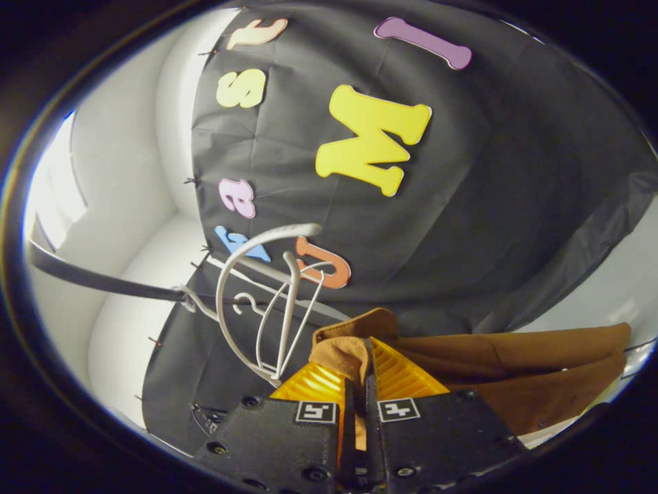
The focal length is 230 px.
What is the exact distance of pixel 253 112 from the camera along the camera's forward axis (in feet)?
2.199

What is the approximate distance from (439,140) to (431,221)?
302mm

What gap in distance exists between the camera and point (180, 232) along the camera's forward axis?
5.917 ft

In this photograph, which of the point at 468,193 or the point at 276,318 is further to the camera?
the point at 276,318

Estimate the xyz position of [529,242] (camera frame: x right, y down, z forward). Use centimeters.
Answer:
(74.6, -2.6, 57.8)

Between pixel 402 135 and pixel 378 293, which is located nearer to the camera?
pixel 402 135

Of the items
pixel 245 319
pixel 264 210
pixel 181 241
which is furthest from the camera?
pixel 181 241

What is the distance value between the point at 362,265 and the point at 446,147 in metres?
0.602

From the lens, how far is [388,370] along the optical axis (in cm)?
9.4

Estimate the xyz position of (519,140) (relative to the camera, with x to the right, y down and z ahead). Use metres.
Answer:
(0.545, -0.371, 0.393)

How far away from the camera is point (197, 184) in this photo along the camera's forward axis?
3.261ft

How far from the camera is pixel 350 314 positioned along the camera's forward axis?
111.8 cm

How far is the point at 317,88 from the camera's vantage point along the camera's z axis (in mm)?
537

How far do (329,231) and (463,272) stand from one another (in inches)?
22.64

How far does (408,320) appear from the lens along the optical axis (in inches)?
40.15

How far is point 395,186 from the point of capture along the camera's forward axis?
65.0 centimetres

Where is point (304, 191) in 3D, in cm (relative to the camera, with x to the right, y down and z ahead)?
(-9.1, -22.8, 77.6)

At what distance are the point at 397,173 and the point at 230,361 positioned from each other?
4.498 ft

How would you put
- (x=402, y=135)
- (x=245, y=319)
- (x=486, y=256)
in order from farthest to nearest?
1. (x=245, y=319)
2. (x=486, y=256)
3. (x=402, y=135)

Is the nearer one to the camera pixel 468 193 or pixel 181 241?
pixel 468 193

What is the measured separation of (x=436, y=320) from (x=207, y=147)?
1.487 metres

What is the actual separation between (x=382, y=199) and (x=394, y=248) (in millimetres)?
222

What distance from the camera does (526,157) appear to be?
16.32 inches
